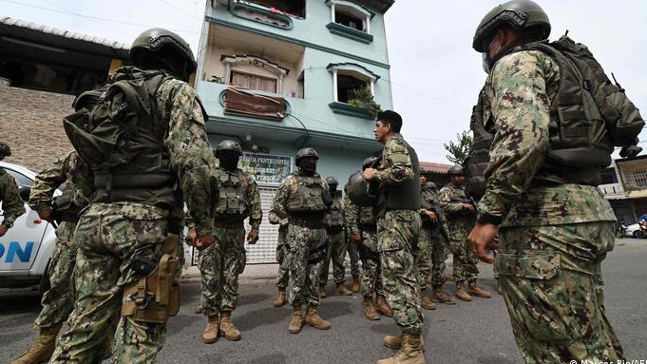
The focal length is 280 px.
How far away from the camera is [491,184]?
4.14 ft

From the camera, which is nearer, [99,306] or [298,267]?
[99,306]

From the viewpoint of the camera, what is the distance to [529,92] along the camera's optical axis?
1277mm

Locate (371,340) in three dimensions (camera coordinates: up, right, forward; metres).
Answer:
(-1.62, 0.48, 2.80)

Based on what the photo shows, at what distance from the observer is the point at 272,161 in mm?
8026

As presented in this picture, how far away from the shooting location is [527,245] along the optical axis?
4.19 ft

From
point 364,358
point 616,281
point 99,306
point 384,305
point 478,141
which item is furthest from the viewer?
point 616,281

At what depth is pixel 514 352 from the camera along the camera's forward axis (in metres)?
2.46

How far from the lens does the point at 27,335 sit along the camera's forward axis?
276cm

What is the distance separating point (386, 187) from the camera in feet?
9.12

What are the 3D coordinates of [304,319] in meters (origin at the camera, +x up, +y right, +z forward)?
(-1.70, -0.24, 3.38)

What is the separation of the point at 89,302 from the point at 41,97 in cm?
892

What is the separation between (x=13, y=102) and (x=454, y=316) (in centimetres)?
1057

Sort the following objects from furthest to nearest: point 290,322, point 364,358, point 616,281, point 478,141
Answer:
point 616,281
point 290,322
point 364,358
point 478,141

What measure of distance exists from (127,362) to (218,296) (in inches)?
73.9

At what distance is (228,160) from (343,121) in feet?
18.5

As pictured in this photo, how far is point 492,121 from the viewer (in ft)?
5.12

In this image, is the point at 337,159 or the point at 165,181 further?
the point at 337,159

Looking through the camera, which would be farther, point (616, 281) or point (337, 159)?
point (337, 159)

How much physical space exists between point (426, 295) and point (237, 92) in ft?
21.4

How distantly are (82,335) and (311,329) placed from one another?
2.29m

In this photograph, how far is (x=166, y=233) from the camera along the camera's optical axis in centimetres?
150

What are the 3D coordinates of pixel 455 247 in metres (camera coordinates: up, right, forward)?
(-1.15, 2.31, 4.82)
